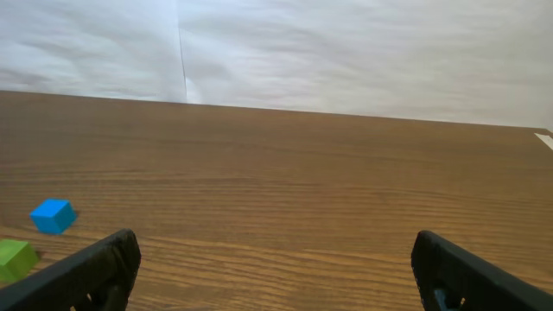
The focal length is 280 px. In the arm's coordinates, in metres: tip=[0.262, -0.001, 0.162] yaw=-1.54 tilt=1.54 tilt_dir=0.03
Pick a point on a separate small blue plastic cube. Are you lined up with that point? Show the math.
Separate small blue plastic cube: pixel (53, 216)
Going straight down, the gripper lands: below the picture
Error right in the picture: about -0.236 m
Error up in the picture: about 0.154 m
Picture right, in the arm's axes = (cos(yaw), sin(yaw)) = (cos(-1.54), sin(-1.54)) = (0.031, -1.000)
Picture up, in the arm's axes = (-sin(yaw), cos(yaw)) = (1.000, 0.031)
Move = error right * picture right + error up * picture up = -0.236 * (0.031, -1.000) + 0.154 * (1.000, 0.031) = (0.147, 0.241) m
Goal = tip + move = (0.262, -0.001) + (0.147, 0.241) = (0.409, 0.240) m
Distance to move = sqrt(0.147^2 + 0.241^2) = 0.282 m
Lined up (within 0.02 m)? 0.282 >= 0.02, so no
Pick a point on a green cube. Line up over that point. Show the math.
Green cube: pixel (18, 255)
Going straight down, the gripper lands: below the picture
Error right in the picture: about -0.231 m
Error up in the picture: about 0.102 m
Picture right, in the arm's axes = (cos(yaw), sin(yaw)) = (cos(-1.54), sin(-1.54)) = (0.031, -1.000)
Picture up, in the arm's axes = (-sin(yaw), cos(yaw)) = (1.000, 0.031)
Move = error right * picture right + error up * picture up = -0.231 * (0.031, -1.000) + 0.102 * (1.000, 0.031) = (0.095, 0.234) m
Goal = tip + move = (0.262, -0.001) + (0.095, 0.234) = (0.357, 0.233) m
Distance to move = sqrt(0.095^2 + 0.234^2) = 0.253 m
Lined up to begin with (within 0.02 m)? 0.253 >= 0.02, so no
